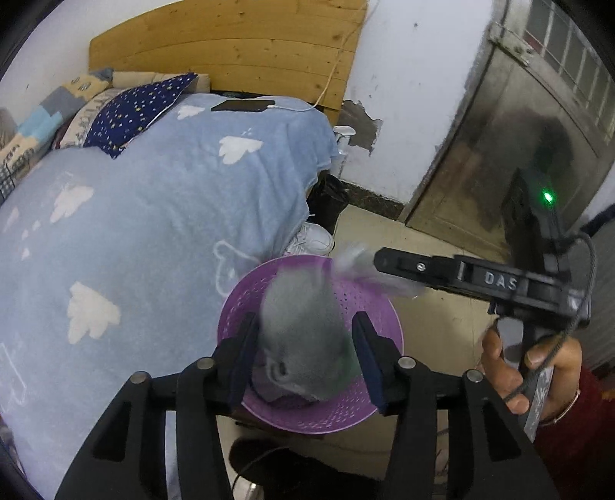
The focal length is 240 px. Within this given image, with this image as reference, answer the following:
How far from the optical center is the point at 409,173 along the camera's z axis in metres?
0.79

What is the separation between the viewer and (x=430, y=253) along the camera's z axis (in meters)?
0.87

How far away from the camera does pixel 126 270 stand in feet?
0.77

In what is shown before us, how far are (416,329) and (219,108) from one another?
858mm

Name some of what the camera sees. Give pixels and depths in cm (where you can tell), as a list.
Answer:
- blue cloud-print bed (153, 215): 29.1 cm
- phone (241, 104): 49.6 cm
- purple perforated basket (307, 415): 21.4 cm
- pale crumpled scrap (354, 262)
- grey wad (303, 339)
- wooden headboard (230, 42)

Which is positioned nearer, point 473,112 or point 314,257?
point 314,257

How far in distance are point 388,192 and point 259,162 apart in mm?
639

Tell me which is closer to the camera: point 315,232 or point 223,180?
point 223,180

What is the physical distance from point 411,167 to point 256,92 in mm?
596

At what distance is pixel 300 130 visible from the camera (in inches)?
18.28

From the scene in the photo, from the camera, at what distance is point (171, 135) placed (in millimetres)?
423

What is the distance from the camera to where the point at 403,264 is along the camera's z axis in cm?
15.5

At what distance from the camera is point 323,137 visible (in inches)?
20.94

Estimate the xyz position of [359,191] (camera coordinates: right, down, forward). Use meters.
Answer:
(0.207, -0.255, 0.886)

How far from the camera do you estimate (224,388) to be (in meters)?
0.07

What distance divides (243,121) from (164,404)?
1.752 feet

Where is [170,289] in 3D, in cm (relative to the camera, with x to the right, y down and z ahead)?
(-16.2, 3.9, 24.3)
